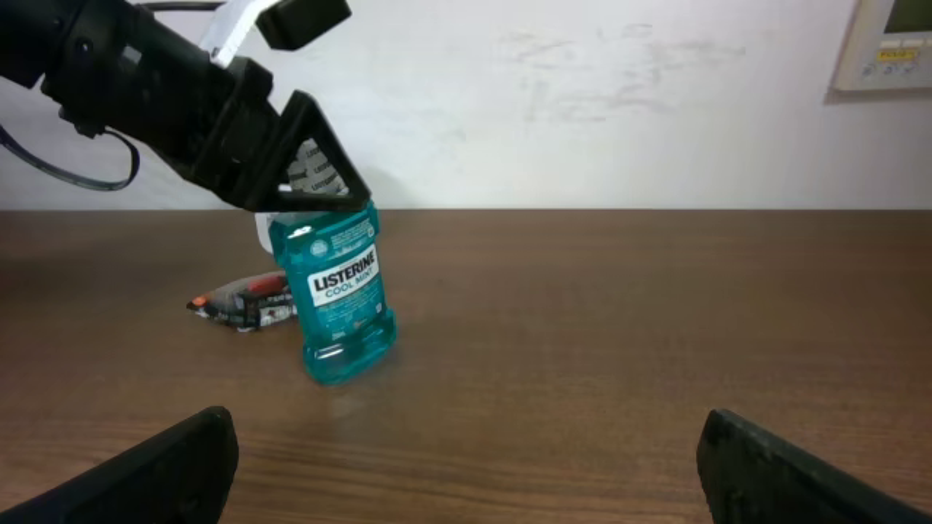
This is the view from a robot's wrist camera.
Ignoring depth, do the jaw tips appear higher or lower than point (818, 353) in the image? Lower
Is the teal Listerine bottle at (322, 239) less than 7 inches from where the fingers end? No
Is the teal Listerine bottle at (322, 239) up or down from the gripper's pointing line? Down
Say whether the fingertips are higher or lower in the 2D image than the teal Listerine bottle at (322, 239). Lower
